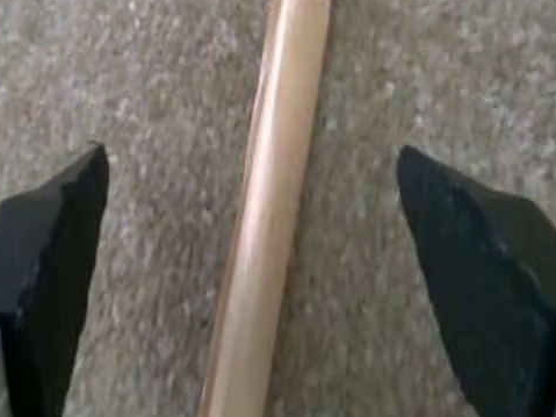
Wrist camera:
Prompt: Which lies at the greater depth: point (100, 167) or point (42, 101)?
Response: Point (42, 101) sits farther back.

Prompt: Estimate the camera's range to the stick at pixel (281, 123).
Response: It's 134mm away.

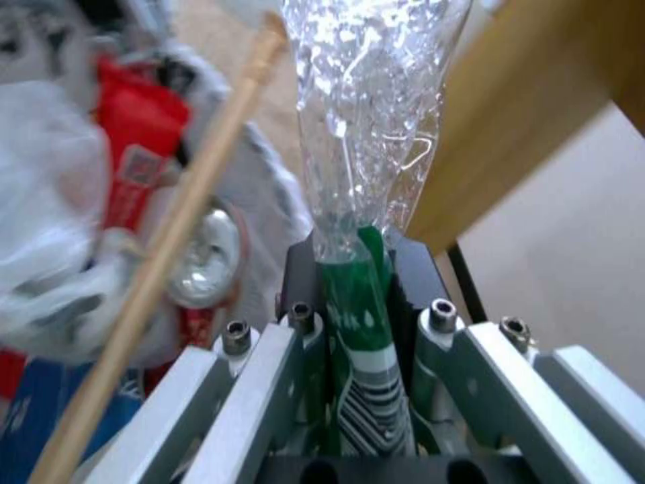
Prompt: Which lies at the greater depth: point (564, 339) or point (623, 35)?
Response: Point (564, 339) sits farther back.

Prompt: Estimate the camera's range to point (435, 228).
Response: It's 856mm away.

